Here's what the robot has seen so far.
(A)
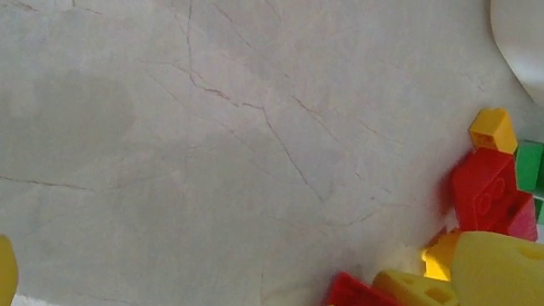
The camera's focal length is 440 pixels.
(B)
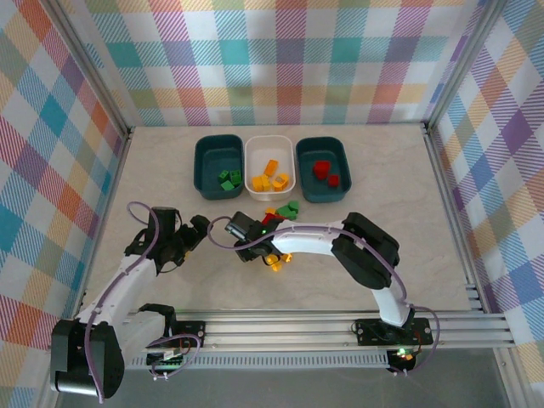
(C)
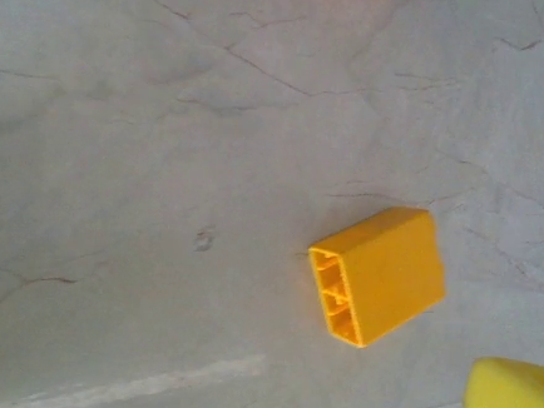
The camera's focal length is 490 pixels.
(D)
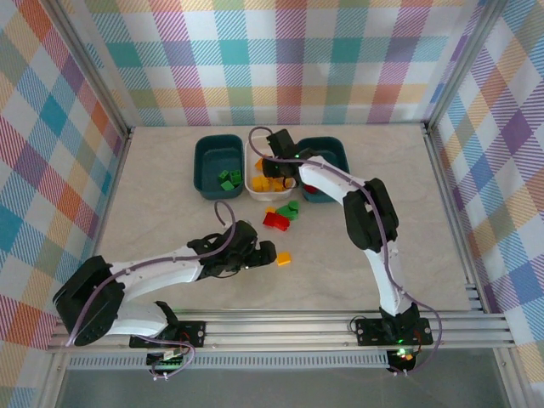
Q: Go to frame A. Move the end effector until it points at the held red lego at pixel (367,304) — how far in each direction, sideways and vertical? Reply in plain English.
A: Needs 0.062 metres right and 0.101 metres down to point at the held red lego at pixel (367,304).
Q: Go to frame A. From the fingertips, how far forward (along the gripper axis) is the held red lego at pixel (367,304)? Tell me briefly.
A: Around 0.067 metres forward.
